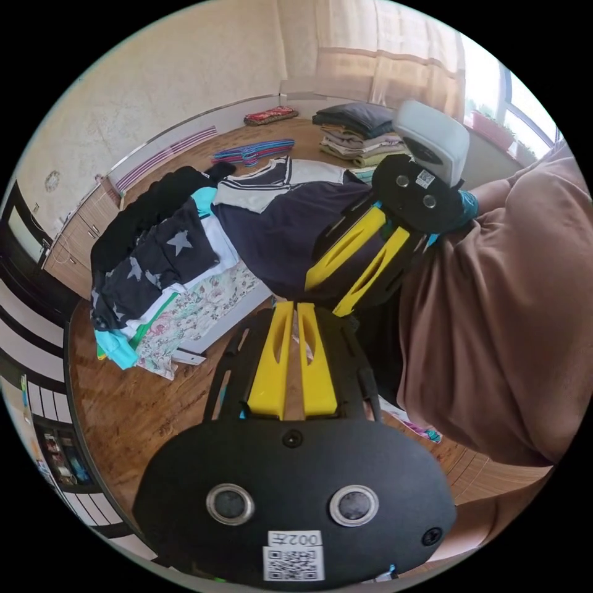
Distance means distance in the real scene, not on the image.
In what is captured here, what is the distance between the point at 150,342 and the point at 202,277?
35.2 centimetres

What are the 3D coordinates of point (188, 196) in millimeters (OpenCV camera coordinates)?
(-420, -398, 504)

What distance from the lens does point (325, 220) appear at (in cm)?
44.0

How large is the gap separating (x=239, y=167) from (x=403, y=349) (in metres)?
1.089

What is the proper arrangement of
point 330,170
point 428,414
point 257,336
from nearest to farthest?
point 257,336
point 428,414
point 330,170

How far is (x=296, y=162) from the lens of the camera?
690 mm

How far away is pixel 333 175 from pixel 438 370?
0.751 meters

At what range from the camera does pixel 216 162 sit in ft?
2.717

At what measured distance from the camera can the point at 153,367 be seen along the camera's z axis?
1.824 feet

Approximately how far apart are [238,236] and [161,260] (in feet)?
0.799

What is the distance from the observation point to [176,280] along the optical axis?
43.3cm

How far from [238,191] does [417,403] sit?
2.642 feet

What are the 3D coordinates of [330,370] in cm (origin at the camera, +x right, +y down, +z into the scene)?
(1.4, 3.1, 7.4)

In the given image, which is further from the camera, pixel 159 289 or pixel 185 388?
pixel 185 388

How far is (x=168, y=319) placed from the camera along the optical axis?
0.511 m

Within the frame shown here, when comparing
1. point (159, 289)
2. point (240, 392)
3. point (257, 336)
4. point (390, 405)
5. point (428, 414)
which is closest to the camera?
point (240, 392)

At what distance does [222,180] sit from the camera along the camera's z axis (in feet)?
2.086

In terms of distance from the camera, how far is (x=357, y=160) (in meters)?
0.667

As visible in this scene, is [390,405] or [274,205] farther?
[274,205]

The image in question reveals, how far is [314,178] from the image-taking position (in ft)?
1.937

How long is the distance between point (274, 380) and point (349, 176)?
0.815 meters

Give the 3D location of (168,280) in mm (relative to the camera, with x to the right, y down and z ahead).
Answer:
(-381, -63, 418)
